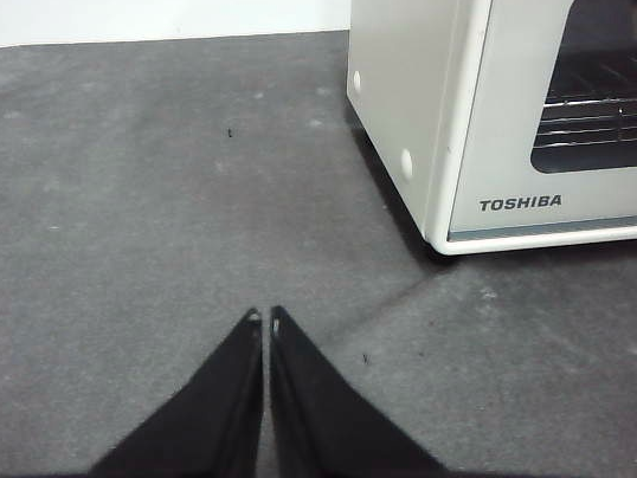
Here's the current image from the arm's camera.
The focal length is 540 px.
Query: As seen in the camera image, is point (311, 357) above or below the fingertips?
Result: below
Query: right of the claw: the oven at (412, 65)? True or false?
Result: true
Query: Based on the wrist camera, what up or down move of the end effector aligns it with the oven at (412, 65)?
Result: up by 3.7 cm
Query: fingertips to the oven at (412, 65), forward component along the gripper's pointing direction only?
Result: 16.9 cm
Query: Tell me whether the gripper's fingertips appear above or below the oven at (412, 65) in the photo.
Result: below
